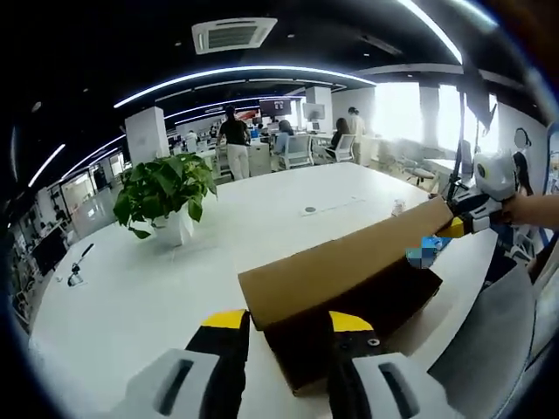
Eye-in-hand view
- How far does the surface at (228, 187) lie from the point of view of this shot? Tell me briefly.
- From the viewpoint of this photo, the surface at (228, 187) is 39 inches away.
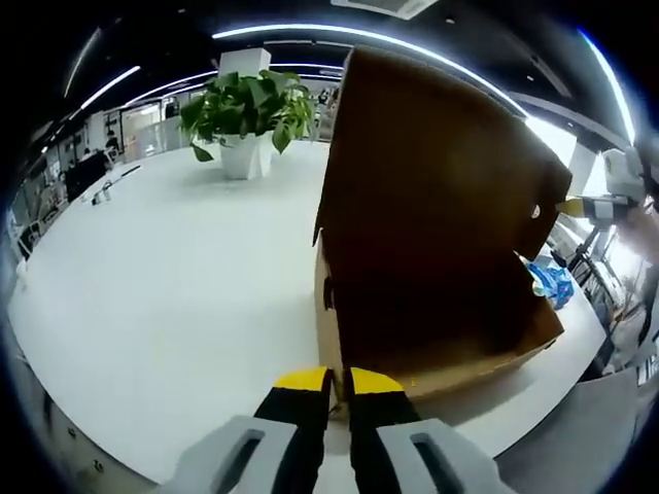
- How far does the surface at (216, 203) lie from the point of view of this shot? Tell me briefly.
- From the viewpoint of this photo, the surface at (216, 203) is 15 inches away.
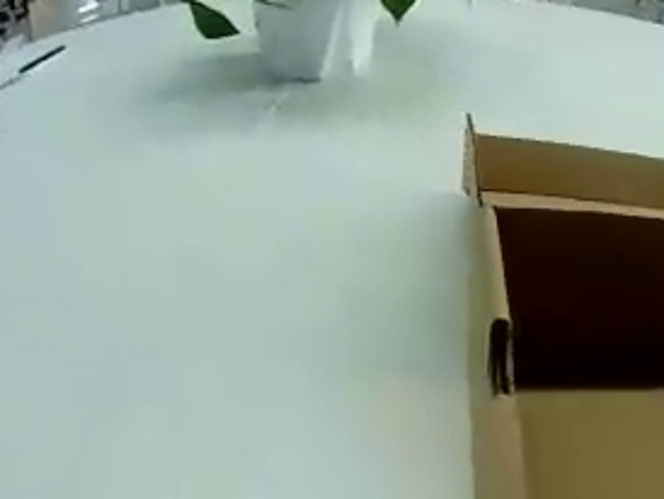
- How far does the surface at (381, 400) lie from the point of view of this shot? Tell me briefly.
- From the viewpoint of this photo, the surface at (381, 400) is 9 inches away.
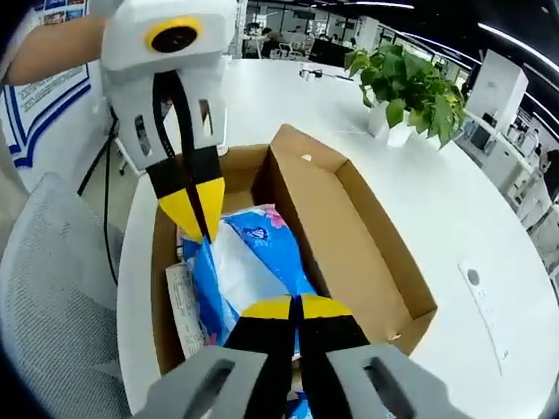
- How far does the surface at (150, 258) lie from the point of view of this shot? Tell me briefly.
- From the viewpoint of this photo, the surface at (150, 258) is 10 inches away.
